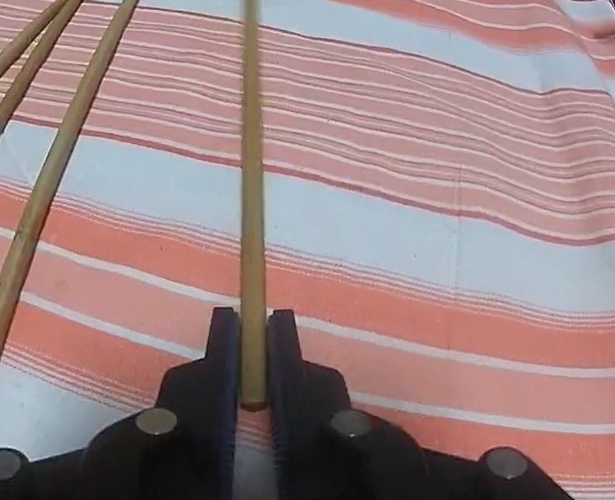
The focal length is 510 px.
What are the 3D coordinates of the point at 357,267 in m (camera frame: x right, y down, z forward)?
(0.014, 0.005, 0.144)

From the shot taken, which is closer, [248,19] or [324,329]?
[324,329]

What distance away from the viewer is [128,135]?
0.161 meters

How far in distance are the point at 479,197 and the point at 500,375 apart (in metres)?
0.061

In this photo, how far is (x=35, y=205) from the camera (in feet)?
0.451

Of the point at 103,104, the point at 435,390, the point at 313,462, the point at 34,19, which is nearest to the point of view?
the point at 313,462

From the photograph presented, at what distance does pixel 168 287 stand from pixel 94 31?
0.430 feet

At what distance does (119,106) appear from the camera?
0.550ft

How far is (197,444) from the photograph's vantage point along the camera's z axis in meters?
0.079

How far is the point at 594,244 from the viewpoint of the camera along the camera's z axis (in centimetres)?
15.3

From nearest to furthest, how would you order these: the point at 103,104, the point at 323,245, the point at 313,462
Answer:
1. the point at 313,462
2. the point at 323,245
3. the point at 103,104

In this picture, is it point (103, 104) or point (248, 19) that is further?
point (248, 19)

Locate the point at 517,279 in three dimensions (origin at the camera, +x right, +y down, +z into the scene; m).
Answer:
(0.064, 0.010, 0.146)

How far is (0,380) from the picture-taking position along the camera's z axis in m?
0.112

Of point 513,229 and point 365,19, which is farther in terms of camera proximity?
point 365,19

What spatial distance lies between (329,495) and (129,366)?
68mm

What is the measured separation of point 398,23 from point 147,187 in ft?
0.458

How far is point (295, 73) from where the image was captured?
18.6 centimetres

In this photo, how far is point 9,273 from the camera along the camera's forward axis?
4.91 inches

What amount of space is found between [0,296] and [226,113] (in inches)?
3.85

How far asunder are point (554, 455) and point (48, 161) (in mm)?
176

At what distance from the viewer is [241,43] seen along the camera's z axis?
19.3cm

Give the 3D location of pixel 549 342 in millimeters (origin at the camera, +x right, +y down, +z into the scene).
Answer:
(71, 28, 135)
